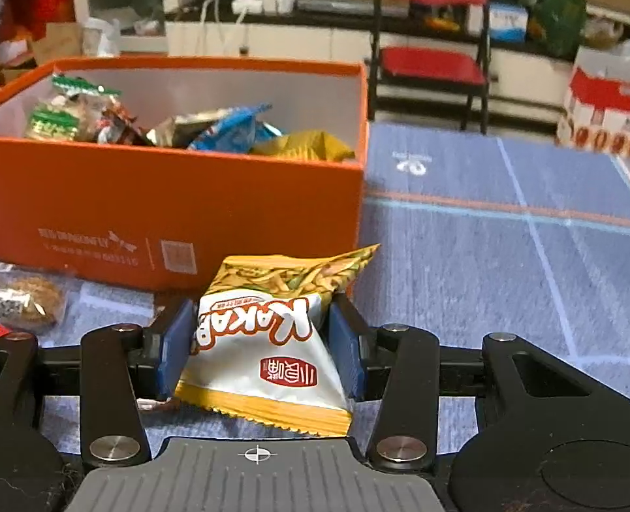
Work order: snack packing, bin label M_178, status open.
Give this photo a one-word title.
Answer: Snacks
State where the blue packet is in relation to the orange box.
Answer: The blue packet is in the orange box.
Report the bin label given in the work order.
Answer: The bin label is M_178.
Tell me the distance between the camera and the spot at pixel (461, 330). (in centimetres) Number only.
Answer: 29.0
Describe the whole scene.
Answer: A black gripper with blue pads holds a yellow-and-white snack packet upside down in front of an open orange box. The box contains several colourful wrapped snacks and rests on a blue surface with pale lines. A red-seated chair and cluttered shelves are visible in the background.
